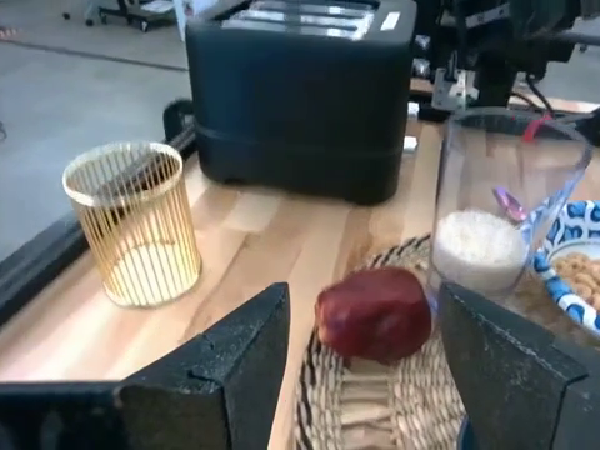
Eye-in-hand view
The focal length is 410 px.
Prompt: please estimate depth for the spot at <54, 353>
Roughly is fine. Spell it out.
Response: twelve inches

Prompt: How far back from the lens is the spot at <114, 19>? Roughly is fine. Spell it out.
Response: one hundred sixty-four inches

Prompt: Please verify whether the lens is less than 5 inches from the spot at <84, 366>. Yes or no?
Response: no

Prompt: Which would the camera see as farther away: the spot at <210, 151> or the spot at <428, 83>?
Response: the spot at <428, 83>

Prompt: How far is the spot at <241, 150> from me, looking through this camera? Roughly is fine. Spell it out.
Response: seventeen inches

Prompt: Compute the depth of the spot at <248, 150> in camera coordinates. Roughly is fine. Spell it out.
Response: seventeen inches

